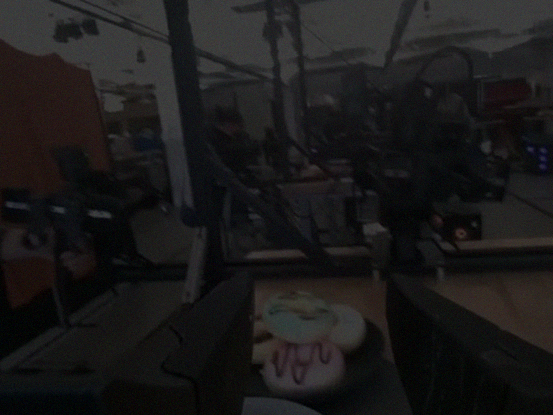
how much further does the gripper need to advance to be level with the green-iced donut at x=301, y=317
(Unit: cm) About 30.8cm along the axis.
